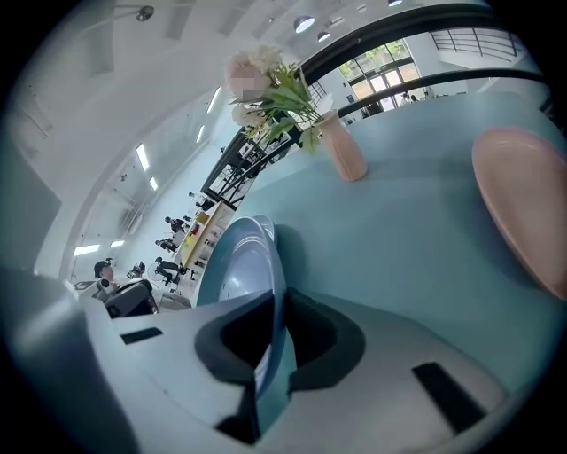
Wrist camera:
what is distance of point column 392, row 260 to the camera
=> The camera is 134mm from point column 392, row 260.
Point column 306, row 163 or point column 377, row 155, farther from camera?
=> Looks like point column 306, row 163.
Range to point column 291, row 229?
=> Its depth is about 299mm.
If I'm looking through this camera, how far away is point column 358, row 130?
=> Close to 327mm.
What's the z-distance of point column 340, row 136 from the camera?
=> I'd say 185mm.
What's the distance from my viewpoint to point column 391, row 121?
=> Roughly 246mm.
